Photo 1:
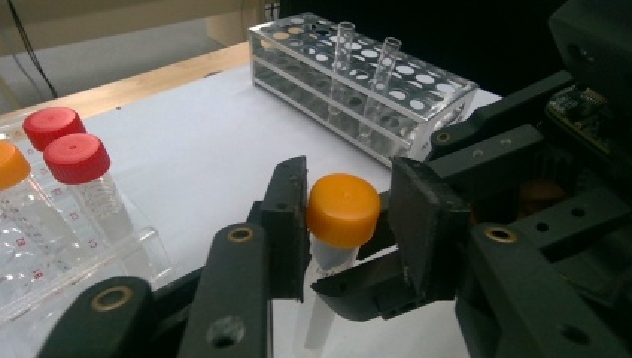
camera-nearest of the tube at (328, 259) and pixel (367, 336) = tube at (328, 259)
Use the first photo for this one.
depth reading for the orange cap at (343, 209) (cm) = 9.0
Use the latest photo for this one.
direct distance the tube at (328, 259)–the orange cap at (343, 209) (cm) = 1.9
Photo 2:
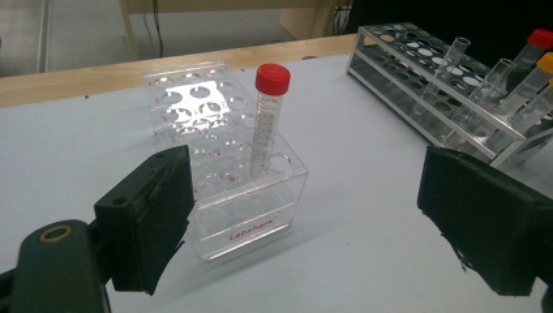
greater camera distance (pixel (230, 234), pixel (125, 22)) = pixel (125, 22)
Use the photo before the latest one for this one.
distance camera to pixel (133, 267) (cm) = 17.3
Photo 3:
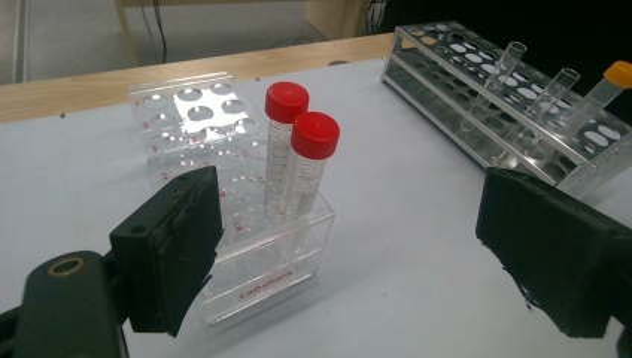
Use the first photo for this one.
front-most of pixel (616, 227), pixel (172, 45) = pixel (616, 227)
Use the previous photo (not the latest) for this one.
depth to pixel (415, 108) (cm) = 35.7
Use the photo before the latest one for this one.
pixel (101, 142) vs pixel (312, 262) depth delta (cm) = 5.9
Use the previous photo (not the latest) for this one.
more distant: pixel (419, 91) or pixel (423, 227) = pixel (419, 91)
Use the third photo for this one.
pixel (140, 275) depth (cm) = 6.3
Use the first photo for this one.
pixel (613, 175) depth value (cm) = 9.3
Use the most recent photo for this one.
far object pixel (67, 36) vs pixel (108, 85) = pixel (67, 36)
